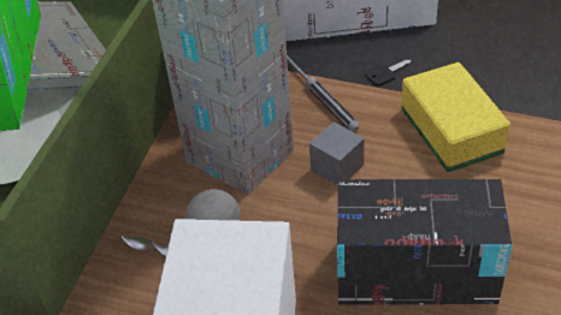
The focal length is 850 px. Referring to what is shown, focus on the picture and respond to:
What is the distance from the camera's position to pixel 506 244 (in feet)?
1.88

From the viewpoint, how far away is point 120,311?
2.118 ft

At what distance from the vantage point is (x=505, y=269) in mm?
593

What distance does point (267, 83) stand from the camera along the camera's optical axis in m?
0.67

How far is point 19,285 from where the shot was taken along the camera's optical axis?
2.007 ft

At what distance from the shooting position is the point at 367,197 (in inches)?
24.08

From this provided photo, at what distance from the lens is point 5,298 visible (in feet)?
2.07

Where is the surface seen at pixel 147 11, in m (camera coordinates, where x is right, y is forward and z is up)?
(-0.108, 0.716, 0.119)

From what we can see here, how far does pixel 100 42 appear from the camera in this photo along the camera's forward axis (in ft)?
2.74

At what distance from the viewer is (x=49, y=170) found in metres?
0.60
